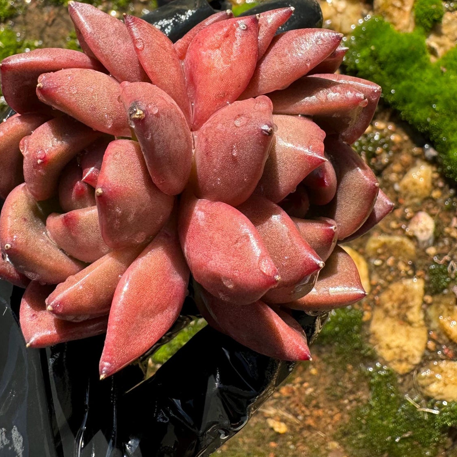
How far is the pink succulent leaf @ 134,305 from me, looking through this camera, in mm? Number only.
169
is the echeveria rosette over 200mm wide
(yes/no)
No
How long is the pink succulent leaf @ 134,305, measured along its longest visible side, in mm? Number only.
34
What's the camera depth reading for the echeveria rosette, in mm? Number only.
172
